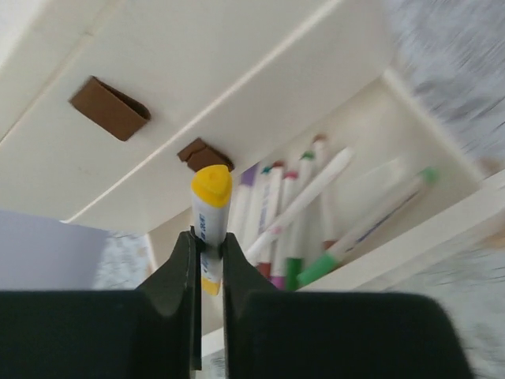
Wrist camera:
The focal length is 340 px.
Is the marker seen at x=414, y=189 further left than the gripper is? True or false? false
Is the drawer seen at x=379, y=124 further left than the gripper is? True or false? false
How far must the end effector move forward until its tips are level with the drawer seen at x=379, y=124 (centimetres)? roughly 14.1 cm
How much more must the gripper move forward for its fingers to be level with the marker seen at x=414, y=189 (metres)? roughly 0.076 m
